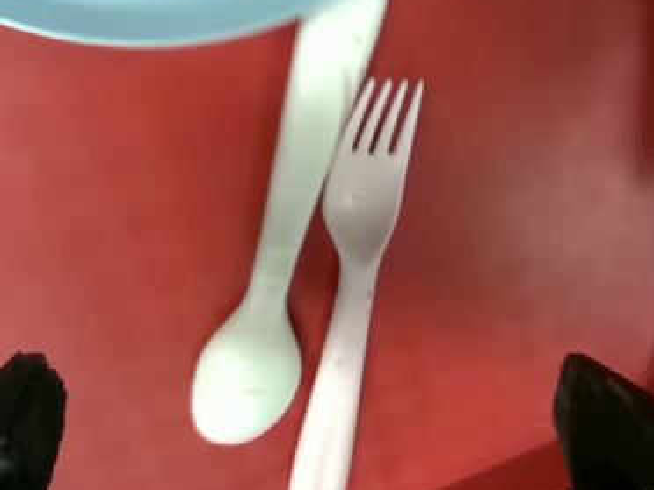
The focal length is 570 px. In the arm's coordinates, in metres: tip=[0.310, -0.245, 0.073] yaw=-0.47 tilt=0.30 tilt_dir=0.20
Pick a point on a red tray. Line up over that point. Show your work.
Red tray: pixel (6, 178)
Where the gripper would land: (245, 224)
Offset right in the image ≈ -0.063 m
Offset up in the image ≈ 0.017 m
Image right, in the arm's axes = (cos(yaw), sin(yaw)) = (cos(-0.47), sin(-0.47)) = (0.892, -0.453)
Image up, in the arm's axes = (-sin(yaw), cos(yaw)) = (0.453, 0.892)
Move = offset right × image right + offset up × image up = -0.063 × (0.892, -0.453) + 0.017 × (0.453, 0.892) = (-0.048, 0.044) m
Goal = tip + move = (0.310, -0.245) + (-0.048, 0.044) = (0.262, -0.201) m
Distance to move = √((-0.048)² + 0.044²) = 0.065 m
Lined up before the move (within 0.02 m)? 0.065 ≥ 0.02, so no
